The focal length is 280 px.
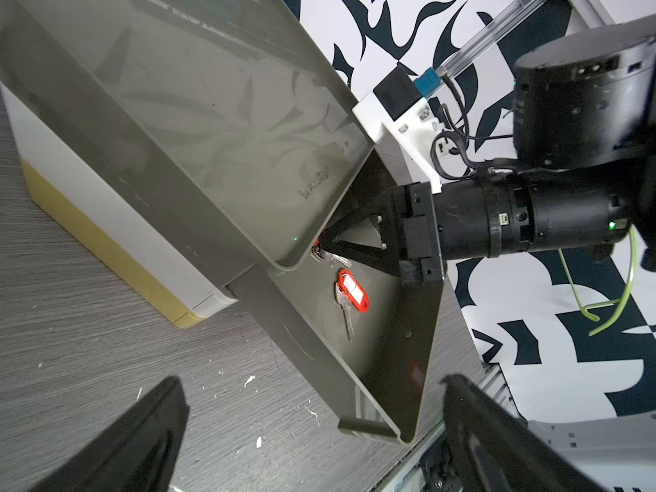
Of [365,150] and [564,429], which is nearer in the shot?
[365,150]

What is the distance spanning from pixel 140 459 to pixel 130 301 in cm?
24.5

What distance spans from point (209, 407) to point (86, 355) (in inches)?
4.93

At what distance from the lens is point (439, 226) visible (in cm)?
19.7

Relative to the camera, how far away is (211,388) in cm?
29.5

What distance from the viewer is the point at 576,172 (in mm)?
176

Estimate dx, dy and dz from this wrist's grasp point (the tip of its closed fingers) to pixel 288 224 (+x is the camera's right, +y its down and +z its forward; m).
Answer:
(-0.018, -0.060, 0.072)

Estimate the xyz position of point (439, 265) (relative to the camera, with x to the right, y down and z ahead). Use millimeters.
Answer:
(71, 12, 184)

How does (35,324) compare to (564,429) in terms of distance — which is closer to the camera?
(35,324)

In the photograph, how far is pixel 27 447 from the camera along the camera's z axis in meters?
0.198

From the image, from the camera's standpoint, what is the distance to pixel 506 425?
73 millimetres

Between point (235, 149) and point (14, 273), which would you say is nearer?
point (235, 149)

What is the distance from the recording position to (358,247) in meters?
0.236

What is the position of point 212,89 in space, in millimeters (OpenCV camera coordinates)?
(-72, -92, 164)

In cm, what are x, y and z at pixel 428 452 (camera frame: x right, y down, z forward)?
(16.3, 31.7, 47.4)

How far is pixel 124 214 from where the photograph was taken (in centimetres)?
17.8

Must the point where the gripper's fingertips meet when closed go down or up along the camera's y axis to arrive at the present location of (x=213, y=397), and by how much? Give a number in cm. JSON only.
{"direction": "down", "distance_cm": 10.5}

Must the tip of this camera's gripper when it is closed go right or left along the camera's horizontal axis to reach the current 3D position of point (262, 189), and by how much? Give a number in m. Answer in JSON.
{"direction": "left", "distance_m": 0.034}

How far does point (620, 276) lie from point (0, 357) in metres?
0.926

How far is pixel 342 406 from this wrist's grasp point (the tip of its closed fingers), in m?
0.131

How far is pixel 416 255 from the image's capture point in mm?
187

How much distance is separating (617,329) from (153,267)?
0.835m

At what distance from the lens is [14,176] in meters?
0.237

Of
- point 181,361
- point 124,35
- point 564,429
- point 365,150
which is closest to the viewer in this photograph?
point 124,35

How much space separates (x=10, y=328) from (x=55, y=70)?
0.211m

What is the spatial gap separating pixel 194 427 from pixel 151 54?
0.303m

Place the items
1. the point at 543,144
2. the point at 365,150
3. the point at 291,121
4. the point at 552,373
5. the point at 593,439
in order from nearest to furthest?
the point at 543,144 < the point at 291,121 < the point at 365,150 < the point at 593,439 < the point at 552,373
